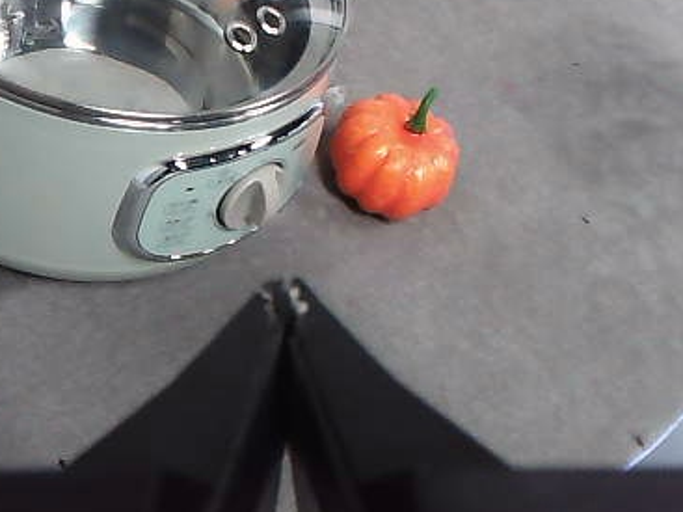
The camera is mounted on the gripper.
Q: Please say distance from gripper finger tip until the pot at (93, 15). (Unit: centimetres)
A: 42.3 cm
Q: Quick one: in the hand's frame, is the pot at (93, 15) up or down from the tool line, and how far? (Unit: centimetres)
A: 4.2 cm down
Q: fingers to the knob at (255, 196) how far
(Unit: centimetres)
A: 26.9 cm
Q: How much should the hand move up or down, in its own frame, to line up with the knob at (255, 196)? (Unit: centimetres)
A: 9.5 cm down
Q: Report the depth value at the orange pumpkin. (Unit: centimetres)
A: 51.6 cm
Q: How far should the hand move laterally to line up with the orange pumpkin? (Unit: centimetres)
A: 6.9 cm to the right
